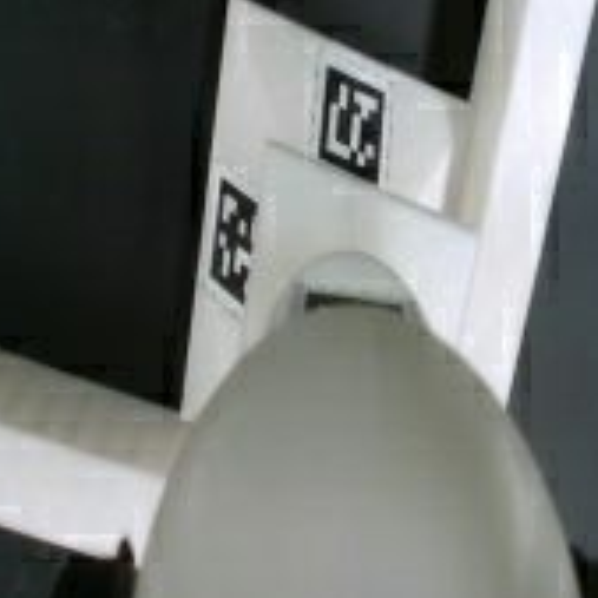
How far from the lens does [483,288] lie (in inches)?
6.97

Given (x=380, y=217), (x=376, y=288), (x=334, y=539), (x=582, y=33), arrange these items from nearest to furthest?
(x=334, y=539) → (x=376, y=288) → (x=380, y=217) → (x=582, y=33)

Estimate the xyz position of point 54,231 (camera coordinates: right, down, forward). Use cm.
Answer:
(-8.4, -1.3, 19.5)

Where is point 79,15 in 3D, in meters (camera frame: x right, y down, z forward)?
(-0.071, -0.052, 0.184)

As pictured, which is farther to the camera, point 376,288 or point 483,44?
point 483,44

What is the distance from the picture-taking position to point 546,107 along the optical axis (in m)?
0.168

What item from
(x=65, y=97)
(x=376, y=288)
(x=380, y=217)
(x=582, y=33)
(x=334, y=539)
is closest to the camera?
(x=334, y=539)

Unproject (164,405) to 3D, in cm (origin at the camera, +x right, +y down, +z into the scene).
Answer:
(-5.0, 2.2, 20.8)

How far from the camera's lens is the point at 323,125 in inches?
6.92

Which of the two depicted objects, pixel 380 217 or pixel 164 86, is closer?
pixel 380 217

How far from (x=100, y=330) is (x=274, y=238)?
94 millimetres

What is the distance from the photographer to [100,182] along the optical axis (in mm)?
193

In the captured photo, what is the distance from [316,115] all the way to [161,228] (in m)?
0.061

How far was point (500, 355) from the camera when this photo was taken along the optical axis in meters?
0.182

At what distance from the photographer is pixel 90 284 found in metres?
0.199

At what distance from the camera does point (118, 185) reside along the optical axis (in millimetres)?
194

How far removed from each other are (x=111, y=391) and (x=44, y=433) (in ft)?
0.091

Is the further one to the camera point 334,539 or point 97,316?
point 97,316

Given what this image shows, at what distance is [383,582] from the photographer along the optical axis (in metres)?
0.065

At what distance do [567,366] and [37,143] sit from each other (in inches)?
7.88

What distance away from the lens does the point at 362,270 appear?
0.366ft

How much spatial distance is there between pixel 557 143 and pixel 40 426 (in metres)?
0.169
